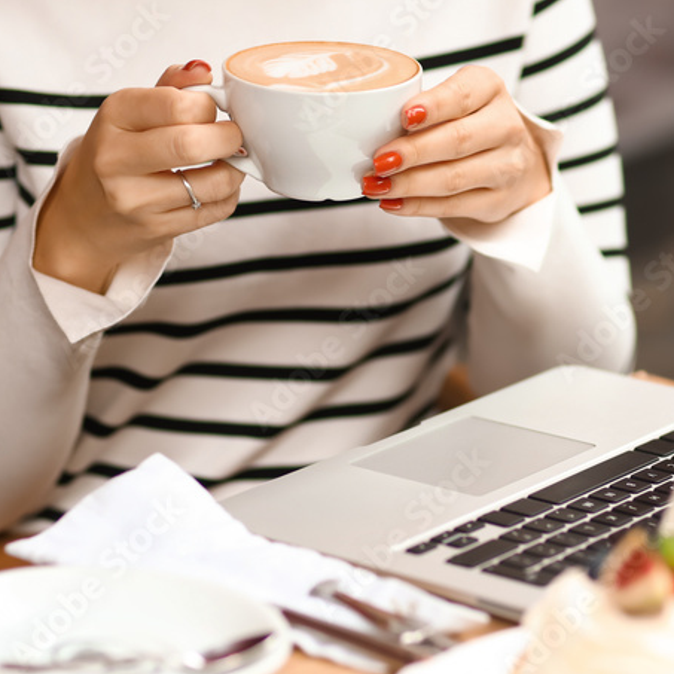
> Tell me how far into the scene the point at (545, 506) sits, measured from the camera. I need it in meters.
1.081
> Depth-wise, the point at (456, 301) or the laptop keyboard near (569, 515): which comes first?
laptop keyboard near (569, 515)
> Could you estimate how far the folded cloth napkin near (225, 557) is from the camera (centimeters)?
101.3
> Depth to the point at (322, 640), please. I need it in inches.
38.0
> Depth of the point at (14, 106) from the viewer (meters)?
1.344
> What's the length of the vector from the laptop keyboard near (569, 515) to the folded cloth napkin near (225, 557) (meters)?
0.158
